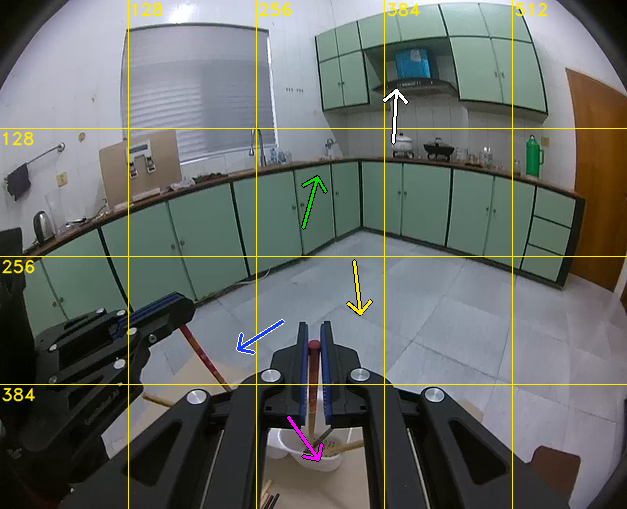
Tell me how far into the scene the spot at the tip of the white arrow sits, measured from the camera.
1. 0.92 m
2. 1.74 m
2.
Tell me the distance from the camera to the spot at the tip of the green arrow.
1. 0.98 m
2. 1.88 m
2.
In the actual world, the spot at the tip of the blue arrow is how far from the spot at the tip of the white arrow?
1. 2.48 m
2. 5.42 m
1.
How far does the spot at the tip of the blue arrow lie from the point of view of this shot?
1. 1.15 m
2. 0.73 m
1.
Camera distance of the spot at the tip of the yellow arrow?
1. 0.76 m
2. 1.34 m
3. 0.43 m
2.
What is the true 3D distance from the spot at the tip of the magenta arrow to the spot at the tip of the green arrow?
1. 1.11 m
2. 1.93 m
2.
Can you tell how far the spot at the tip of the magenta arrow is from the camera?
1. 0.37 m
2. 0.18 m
2.
